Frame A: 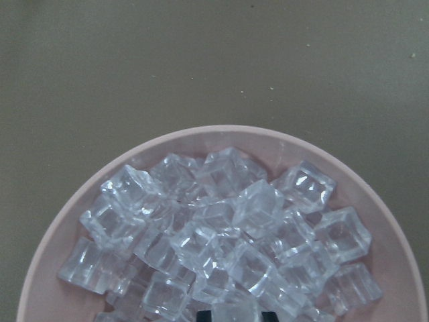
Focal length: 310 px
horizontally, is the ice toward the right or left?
Right.

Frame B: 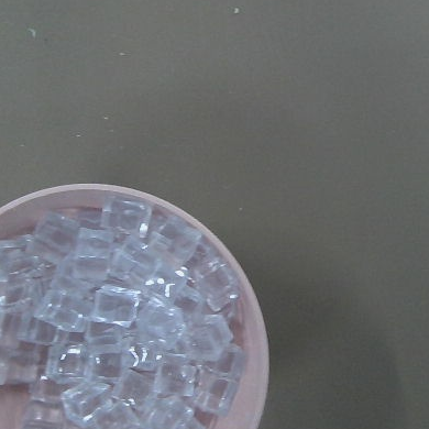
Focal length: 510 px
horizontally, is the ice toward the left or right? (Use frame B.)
Left.

